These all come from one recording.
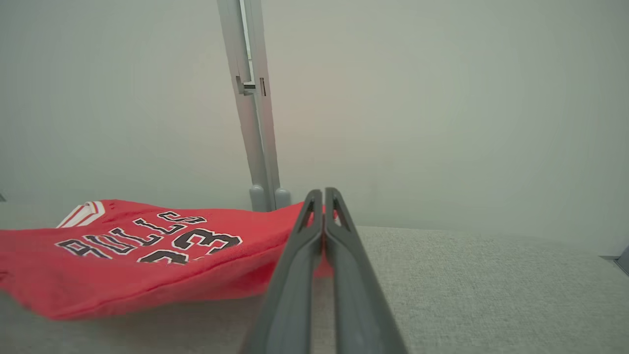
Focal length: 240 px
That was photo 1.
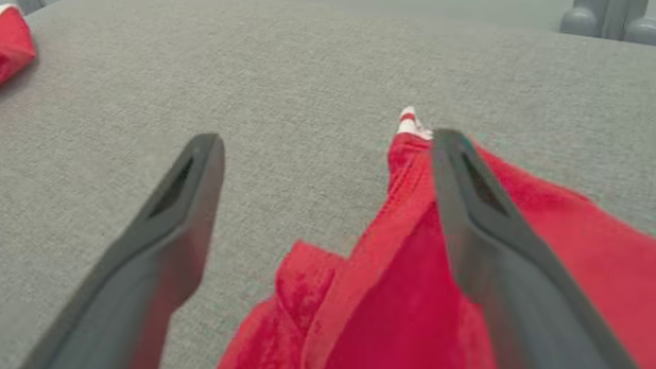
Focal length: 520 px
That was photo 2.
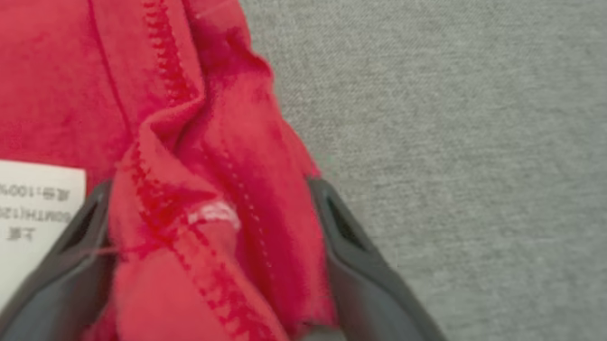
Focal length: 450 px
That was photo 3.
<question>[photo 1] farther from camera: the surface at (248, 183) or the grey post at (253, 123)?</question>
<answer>The surface at (248, 183).</answer>
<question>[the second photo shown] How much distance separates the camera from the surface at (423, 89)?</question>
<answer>Approx. 31.1cm.</answer>
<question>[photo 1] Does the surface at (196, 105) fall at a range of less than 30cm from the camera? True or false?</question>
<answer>False.</answer>
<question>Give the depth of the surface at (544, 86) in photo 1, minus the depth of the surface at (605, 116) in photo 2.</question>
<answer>15.6cm.</answer>
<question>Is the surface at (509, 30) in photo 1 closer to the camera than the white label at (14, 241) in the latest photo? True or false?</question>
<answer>False.</answer>
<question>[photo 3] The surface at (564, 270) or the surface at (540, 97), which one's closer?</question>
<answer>The surface at (564, 270).</answer>
